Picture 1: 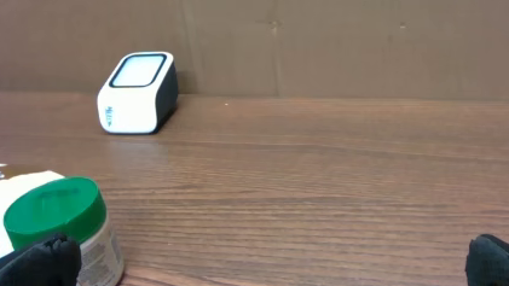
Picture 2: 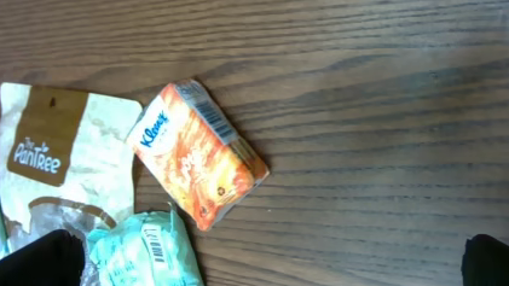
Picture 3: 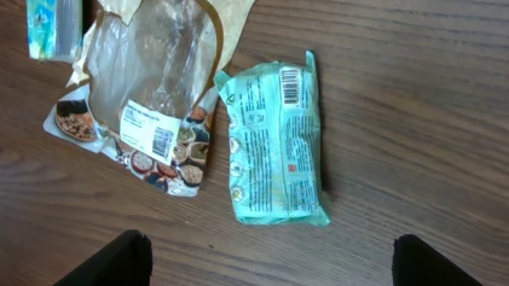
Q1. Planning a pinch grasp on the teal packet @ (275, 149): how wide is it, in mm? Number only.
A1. 66

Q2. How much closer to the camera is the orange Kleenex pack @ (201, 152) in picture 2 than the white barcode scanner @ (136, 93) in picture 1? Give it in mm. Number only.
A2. 336

